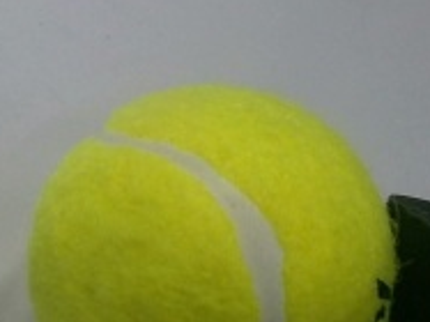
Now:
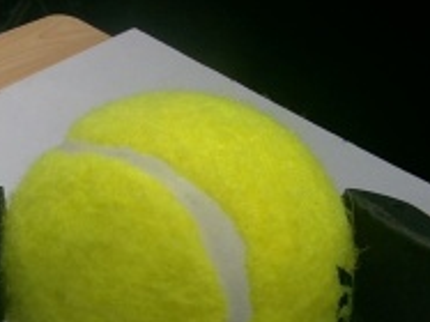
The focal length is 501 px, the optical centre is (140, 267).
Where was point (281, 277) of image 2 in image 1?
moved
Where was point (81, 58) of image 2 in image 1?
out of view
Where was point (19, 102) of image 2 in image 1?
out of view
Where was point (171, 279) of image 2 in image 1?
moved
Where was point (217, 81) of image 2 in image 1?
out of view
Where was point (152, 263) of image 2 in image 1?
moved
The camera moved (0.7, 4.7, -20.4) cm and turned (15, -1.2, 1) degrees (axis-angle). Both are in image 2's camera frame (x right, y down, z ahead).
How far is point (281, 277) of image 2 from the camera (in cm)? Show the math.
Match in image 1: it moved, so can't triangulate
Estimated depth ≈ 7.9 cm
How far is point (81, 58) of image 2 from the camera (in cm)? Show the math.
Match in image 1: out of view, so can't triangulate
Estimated depth ≈ 48.2 cm
